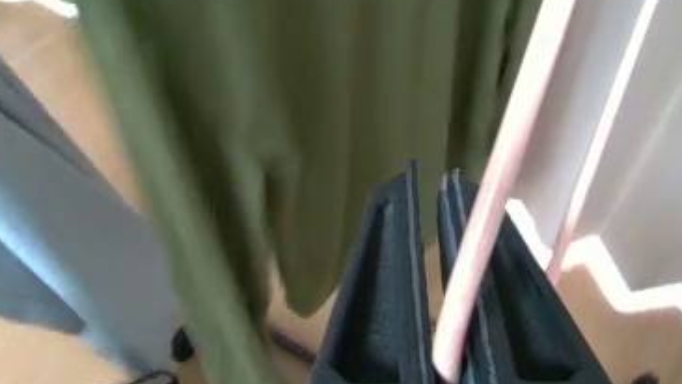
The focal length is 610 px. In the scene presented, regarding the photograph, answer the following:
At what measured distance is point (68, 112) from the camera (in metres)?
1.258

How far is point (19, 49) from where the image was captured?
1.337m

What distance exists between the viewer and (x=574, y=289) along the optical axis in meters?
1.040

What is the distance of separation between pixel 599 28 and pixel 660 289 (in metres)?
0.534

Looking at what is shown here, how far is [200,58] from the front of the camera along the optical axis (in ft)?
1.485

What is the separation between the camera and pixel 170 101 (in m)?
0.458

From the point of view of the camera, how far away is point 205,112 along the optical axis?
490 millimetres

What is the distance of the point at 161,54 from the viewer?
1.417 ft

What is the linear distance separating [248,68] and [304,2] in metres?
0.067

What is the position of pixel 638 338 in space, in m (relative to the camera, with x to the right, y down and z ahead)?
(0.501, 0.246, 0.968)

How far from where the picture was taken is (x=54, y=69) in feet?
4.298

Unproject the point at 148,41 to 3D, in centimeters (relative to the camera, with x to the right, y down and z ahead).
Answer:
(-12.6, -9.9, 41.6)

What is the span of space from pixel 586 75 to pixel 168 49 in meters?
0.574

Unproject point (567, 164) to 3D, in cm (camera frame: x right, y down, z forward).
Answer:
(36.3, -4.3, 94.3)

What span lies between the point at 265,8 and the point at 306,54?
0.226 ft

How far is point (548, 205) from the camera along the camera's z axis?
1033 mm
